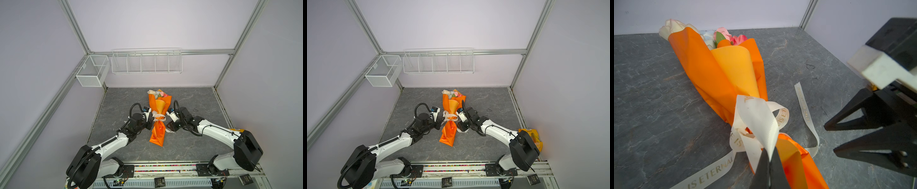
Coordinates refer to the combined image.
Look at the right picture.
Question: If you measured straight from the point at (880, 112) to the orange wrapping sheet located at (705, 68) with a ruler, what would you get?
A) 1.072 m
B) 0.144 m
C) 0.281 m
D) 0.549 m
Answer: C

Question: Say the depth of the orange wrapping sheet located at (705, 68).
A) 0.087 m
B) 0.898 m
C) 0.413 m
D) 0.190 m
Answer: D

Question: Of the point at (865, 165) and the point at (723, 19), which sits deeper in the scene?
A) the point at (865, 165)
B) the point at (723, 19)
Answer: B

Question: The point at (880, 112) is how far from the camera?
A) 0.073 m
B) 0.623 m
C) 0.149 m
D) 0.305 m
Answer: C

Question: Compute the depth of the point at (686, 146) in camera coordinates.
A) 0.193 m
B) 0.355 m
Answer: A

Question: How far away does the point at (764, 153) sit from the point where this was shot?
A) 0.042 m
B) 0.083 m
Answer: B

Question: is the point at (838, 16) further away than 1.1 m from cam
A) No
B) Yes
Answer: A

